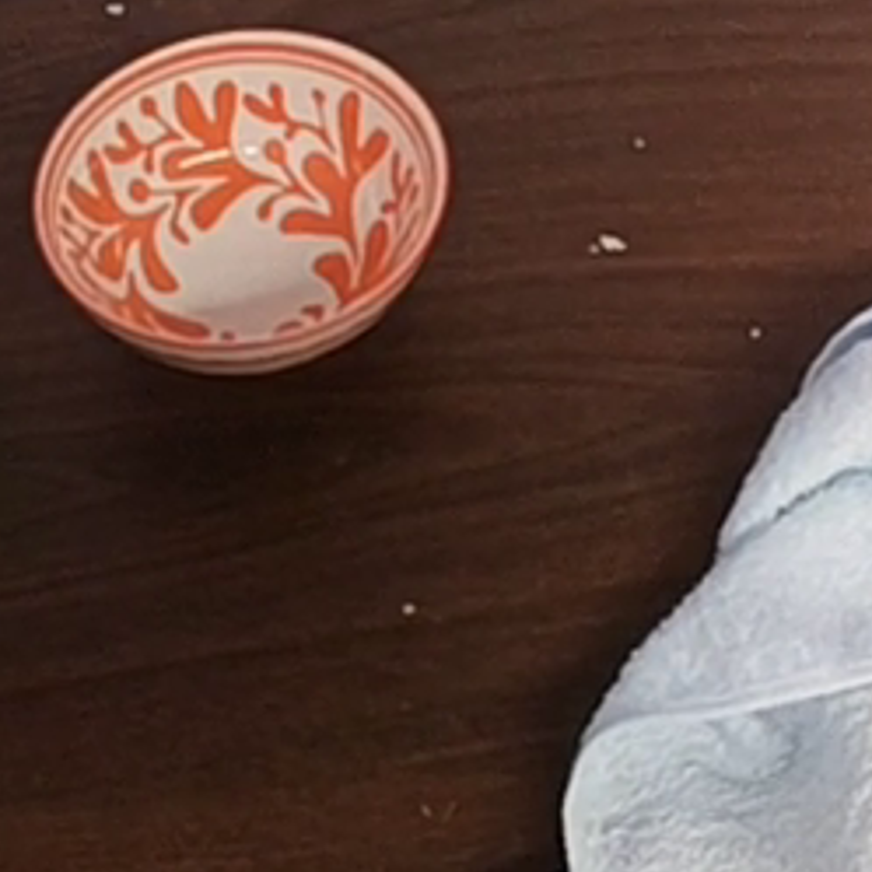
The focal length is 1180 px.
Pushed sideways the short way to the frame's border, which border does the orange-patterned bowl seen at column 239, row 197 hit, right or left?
left
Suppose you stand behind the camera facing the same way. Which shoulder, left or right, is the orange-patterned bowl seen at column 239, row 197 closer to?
left
